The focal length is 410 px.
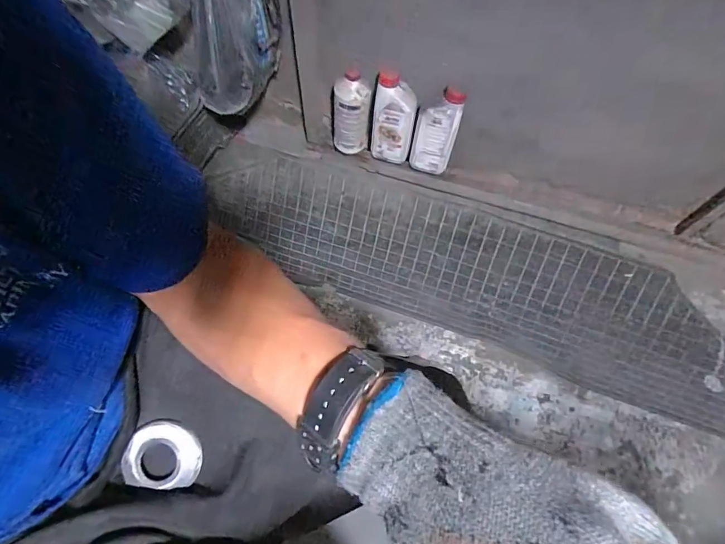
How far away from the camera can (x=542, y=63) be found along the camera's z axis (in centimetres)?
84.9

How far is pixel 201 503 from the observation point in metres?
0.35

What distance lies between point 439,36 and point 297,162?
1.591 feet

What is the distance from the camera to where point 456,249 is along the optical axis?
1037mm

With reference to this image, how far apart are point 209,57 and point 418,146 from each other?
0.51 metres

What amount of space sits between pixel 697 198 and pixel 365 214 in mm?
772

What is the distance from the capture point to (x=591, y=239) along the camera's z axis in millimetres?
1049

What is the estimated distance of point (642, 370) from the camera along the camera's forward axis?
914 mm

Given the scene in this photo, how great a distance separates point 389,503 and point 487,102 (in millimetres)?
987

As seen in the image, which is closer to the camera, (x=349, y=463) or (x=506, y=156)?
(x=349, y=463)

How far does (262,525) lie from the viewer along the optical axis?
362 millimetres

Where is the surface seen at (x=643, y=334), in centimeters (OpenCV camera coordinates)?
(64.6, 14.4, 95.1)

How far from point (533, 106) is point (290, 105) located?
2.011 feet

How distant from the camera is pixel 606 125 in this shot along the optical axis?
0.91m

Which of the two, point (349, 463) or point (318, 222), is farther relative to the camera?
point (318, 222)

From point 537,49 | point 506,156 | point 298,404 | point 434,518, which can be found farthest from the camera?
point 506,156

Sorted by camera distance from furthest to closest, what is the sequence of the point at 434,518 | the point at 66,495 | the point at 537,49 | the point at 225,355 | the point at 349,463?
the point at 537,49 → the point at 66,495 → the point at 225,355 → the point at 349,463 → the point at 434,518

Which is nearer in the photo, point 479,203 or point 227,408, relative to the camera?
point 227,408

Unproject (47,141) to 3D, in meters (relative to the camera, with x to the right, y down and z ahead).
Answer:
(-0.175, -0.073, 0.230)

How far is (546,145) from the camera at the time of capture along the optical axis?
1003 mm

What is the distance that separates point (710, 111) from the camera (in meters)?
0.80

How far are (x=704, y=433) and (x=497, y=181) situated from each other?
72.0 centimetres

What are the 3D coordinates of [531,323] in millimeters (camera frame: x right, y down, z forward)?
(393, 119, 964)
